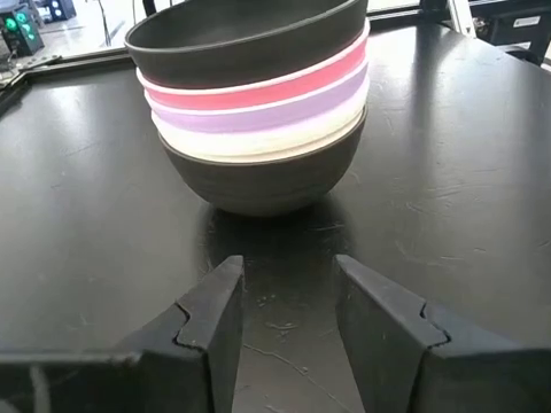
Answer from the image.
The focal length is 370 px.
Operator: Camera distance of pixel (297, 134)?
Robot: The camera is 8.2 inches from pixel (297, 134).
Operator: Is pixel (533, 125) in front of pixel (455, 309), as seen from the camera? (Y/N)
Robot: N
Operator: What's the depth to pixel (387, 181)?
Robot: It's about 12.7 inches away.
